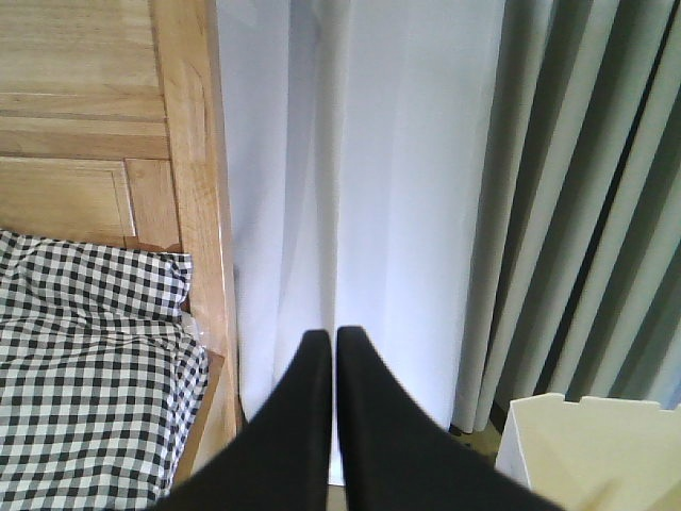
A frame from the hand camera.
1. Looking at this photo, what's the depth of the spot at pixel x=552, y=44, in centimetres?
I'd say 85.0 centimetres.
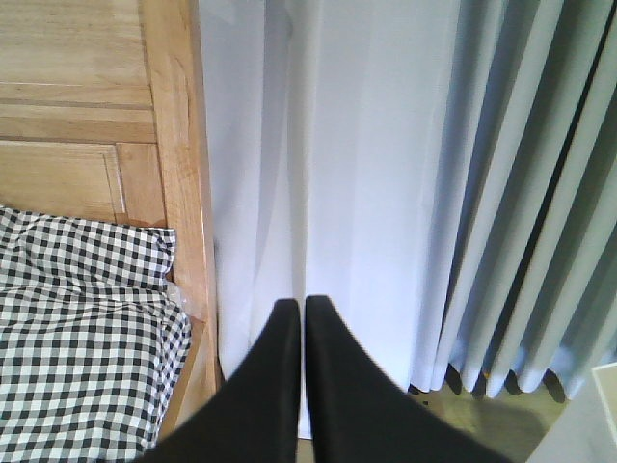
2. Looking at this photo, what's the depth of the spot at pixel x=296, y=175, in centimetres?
I'd say 81.3 centimetres.
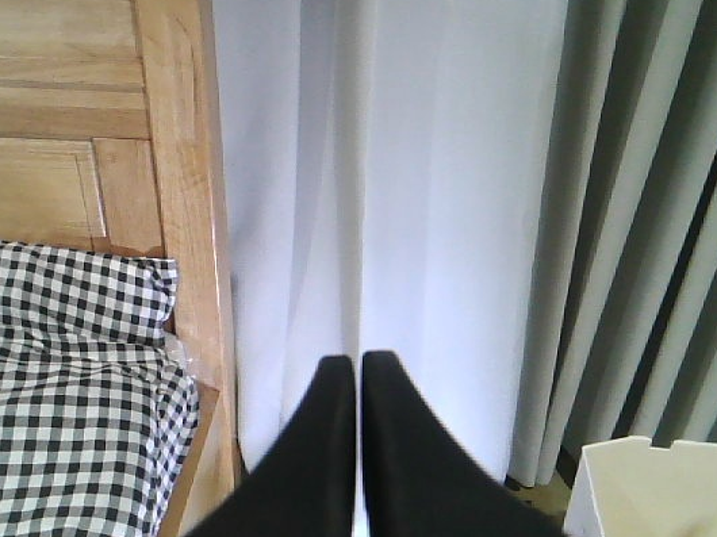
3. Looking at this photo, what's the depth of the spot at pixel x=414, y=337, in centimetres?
I'd say 92.9 centimetres.
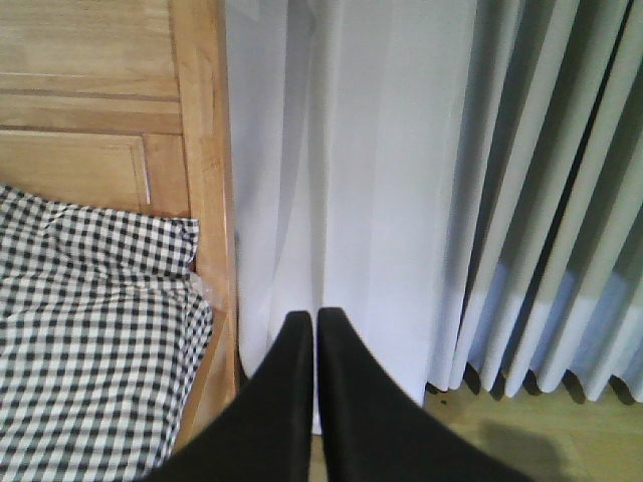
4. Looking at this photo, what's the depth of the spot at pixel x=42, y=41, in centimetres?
I'd say 71.7 centimetres.
